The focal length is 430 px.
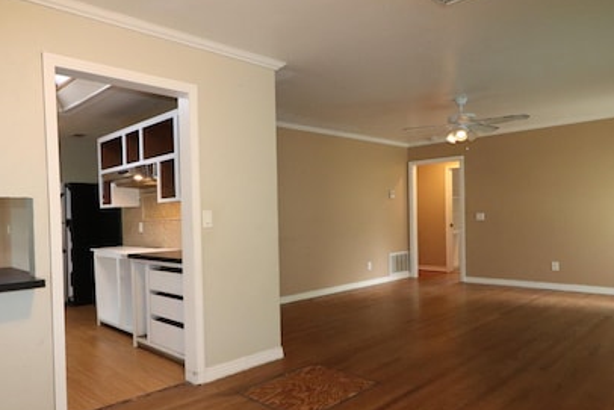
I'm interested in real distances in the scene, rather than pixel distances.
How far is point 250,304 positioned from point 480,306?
352 centimetres

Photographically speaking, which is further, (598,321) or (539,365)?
(598,321)

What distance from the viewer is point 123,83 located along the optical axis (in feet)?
8.65

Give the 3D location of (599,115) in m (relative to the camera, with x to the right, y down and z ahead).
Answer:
(3.86, -1.17, 6.63)

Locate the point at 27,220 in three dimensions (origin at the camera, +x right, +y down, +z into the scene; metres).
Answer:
(-1.56, 0.08, 2.19)

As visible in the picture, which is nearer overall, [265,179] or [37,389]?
[37,389]

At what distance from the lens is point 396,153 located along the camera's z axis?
26.9 feet

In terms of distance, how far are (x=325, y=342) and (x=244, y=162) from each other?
190 centimetres

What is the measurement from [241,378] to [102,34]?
2510 mm

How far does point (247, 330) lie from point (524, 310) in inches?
146

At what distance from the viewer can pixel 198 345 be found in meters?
2.94

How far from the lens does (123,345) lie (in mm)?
3788

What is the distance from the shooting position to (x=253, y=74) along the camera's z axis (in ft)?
11.4

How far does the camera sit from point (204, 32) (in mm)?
2921

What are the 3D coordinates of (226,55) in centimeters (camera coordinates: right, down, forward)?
(-62, -111, 323)

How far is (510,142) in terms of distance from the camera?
726 cm

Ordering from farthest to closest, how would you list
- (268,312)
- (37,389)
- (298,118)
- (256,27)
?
(298,118) → (268,312) → (256,27) → (37,389)

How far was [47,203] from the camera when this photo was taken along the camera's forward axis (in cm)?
223

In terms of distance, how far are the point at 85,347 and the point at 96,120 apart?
274 centimetres

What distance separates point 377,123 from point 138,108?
11.3 feet

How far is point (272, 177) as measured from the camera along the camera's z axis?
11.8ft

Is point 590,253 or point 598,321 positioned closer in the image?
point 598,321

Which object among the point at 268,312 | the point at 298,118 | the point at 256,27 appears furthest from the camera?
the point at 298,118
